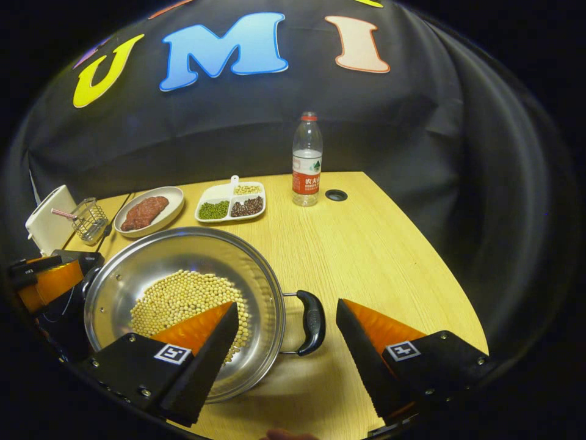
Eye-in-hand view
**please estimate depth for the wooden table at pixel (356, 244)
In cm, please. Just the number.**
32.9

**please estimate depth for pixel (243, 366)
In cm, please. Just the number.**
14.5

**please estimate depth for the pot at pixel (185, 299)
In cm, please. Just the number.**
21.8

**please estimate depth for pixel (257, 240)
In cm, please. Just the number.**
34.4

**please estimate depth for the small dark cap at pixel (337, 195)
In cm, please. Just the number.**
46.9

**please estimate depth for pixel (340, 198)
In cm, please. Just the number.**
45.6

